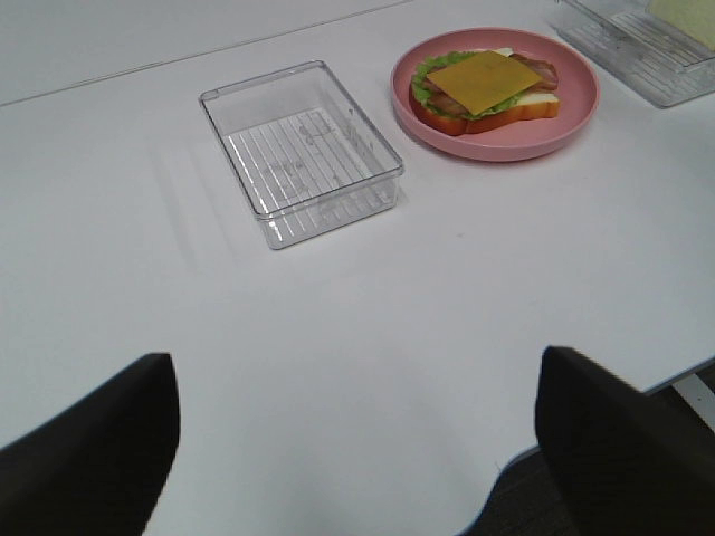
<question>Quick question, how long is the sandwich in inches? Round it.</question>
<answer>6</answer>
